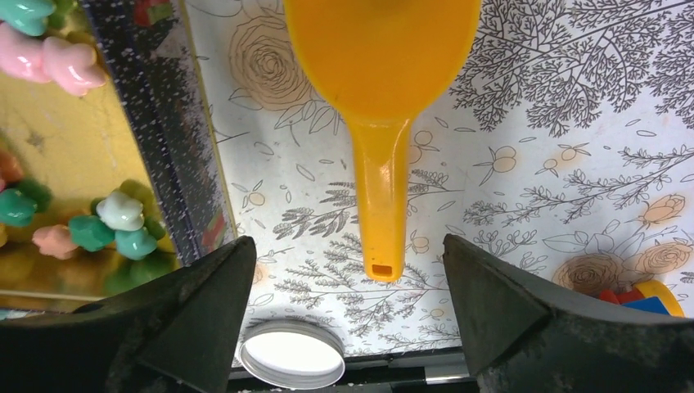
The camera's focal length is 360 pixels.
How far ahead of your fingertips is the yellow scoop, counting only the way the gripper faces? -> 2.3 cm
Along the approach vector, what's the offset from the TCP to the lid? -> 0.9 cm
